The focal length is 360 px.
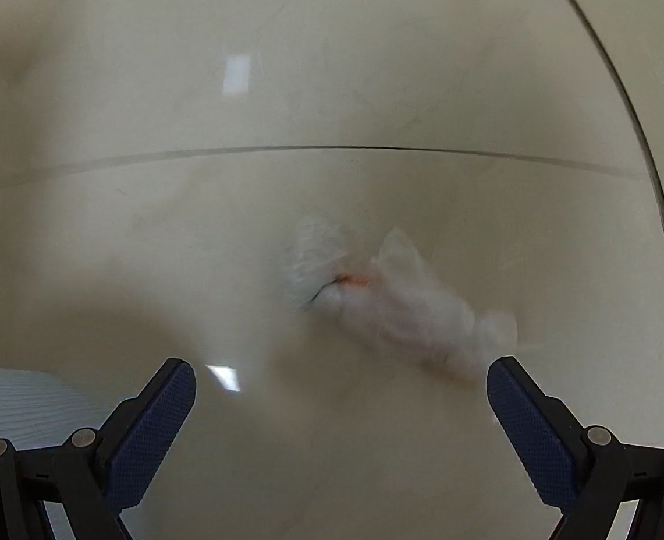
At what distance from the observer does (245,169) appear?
0.20 m

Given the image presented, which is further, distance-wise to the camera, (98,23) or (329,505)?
(98,23)

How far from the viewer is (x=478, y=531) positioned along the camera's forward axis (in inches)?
7.26

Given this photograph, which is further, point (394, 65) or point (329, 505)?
point (394, 65)

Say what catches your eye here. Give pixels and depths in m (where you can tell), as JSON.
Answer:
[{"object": "floor", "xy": [288, 77], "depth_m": 0.215}, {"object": "crumpled white wrapper", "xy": [394, 304]}]

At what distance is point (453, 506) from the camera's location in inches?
7.21

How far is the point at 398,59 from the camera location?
0.22 metres

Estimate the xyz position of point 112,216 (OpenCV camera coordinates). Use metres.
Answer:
(-0.136, -0.032, 0.191)

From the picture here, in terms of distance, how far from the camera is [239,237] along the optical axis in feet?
0.64

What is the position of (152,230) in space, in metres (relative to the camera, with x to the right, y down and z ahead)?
(-0.105, -0.022, 0.191)

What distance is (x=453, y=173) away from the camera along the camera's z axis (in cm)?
20.6

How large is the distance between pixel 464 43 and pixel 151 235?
10.65 inches

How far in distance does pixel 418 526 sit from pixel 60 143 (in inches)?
14.24

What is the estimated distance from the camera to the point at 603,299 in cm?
21.1

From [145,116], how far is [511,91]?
270mm

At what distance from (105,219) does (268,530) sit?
0.21 metres

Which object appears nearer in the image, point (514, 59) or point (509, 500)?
point (509, 500)

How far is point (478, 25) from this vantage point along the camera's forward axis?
0.784 ft
